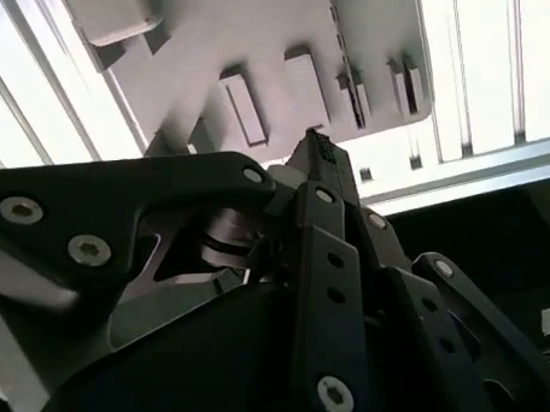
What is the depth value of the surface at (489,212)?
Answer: I'd estimate 1270mm.
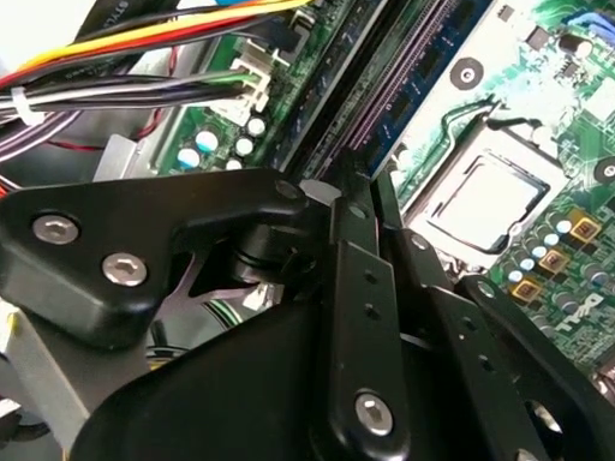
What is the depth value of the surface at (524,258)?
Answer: I'd estimate 203mm.
